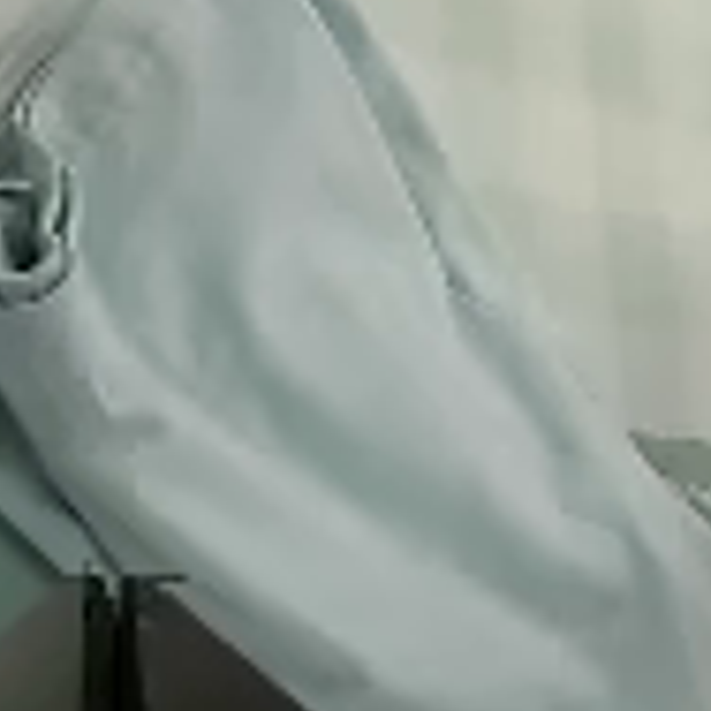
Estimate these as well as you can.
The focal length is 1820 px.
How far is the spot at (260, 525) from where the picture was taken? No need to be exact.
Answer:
49 cm
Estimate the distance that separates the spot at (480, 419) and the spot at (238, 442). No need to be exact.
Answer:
10 cm
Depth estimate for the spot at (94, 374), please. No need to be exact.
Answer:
46 cm
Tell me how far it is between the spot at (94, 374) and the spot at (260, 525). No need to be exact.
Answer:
7 cm
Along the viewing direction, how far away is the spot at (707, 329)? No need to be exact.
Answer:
67 cm
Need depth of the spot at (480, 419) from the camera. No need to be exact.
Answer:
56 cm
